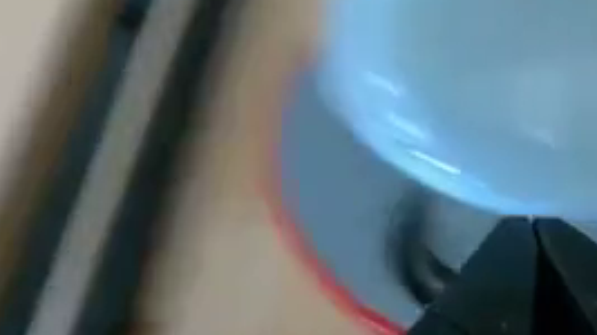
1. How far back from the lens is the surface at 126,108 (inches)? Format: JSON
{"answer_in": 14.1}
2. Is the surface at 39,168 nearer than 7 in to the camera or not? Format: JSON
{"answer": false}
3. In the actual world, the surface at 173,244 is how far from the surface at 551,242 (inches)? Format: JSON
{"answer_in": 10.2}
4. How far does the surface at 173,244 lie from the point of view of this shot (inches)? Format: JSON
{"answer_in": 13.2}
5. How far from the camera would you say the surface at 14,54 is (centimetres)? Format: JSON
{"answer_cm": 39.0}
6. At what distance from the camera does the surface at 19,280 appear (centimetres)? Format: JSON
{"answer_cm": 35.6}
